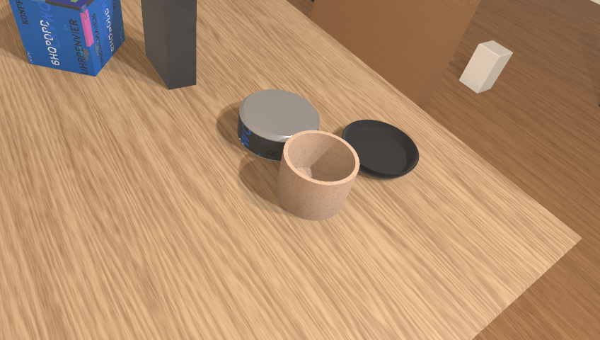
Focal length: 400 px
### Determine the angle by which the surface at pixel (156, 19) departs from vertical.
Approx. 0°

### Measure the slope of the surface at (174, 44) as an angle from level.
Approx. 90°

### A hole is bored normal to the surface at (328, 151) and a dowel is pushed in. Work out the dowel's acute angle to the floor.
Approx. 1°

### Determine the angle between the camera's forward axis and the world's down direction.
Approx. 46°

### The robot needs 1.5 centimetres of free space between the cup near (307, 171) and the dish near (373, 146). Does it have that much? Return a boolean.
True

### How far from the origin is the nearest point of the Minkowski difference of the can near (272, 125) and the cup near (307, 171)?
Approx. 0.8 centimetres

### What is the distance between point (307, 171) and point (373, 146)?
Approx. 9.4 centimetres

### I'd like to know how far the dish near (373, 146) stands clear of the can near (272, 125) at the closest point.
Approx. 2.7 centimetres

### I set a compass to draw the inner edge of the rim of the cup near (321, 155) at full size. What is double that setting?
Approx. 6.1 centimetres

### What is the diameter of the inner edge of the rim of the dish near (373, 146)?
Approx. 8.4 centimetres

